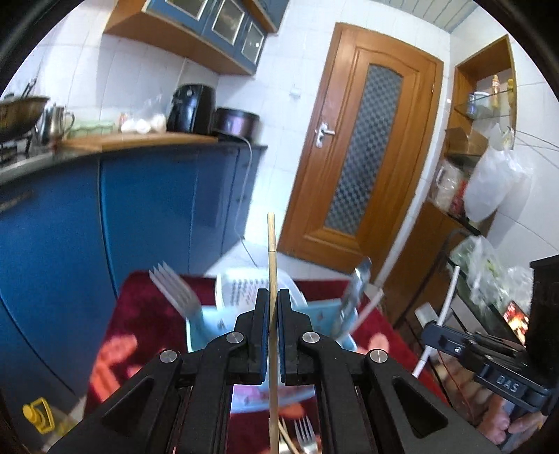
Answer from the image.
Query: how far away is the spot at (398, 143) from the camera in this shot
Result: about 1207 mm
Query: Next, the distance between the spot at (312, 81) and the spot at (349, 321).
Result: about 1560 mm
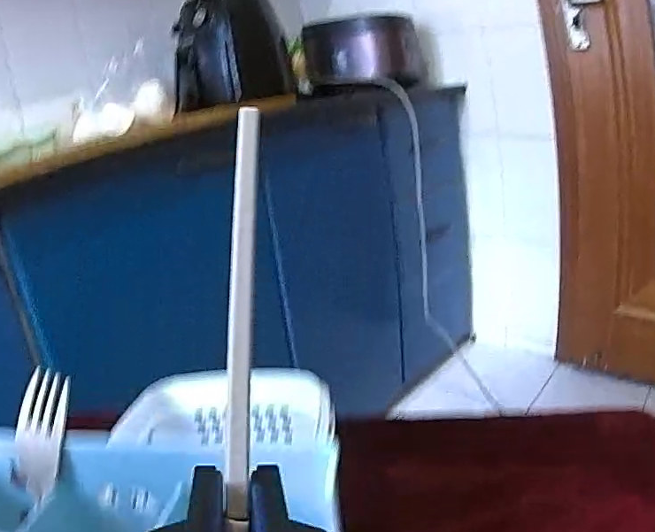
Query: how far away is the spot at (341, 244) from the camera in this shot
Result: about 1143 mm
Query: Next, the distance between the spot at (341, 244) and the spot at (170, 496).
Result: about 954 mm
